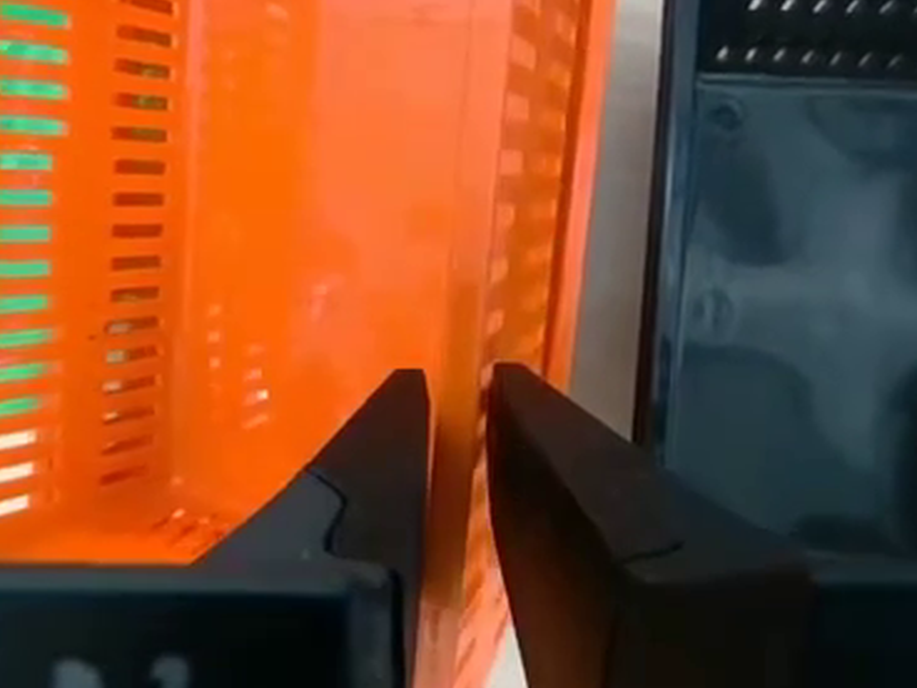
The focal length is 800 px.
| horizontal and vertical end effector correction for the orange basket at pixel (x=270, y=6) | Left 0.034 metres; up 0.047 metres |
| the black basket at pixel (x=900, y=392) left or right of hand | Right |
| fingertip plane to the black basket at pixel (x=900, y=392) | 0.114 metres |
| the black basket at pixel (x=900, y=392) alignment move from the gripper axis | Right 0.147 metres; down 0.065 metres |
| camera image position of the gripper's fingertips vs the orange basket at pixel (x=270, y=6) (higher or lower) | Lower |
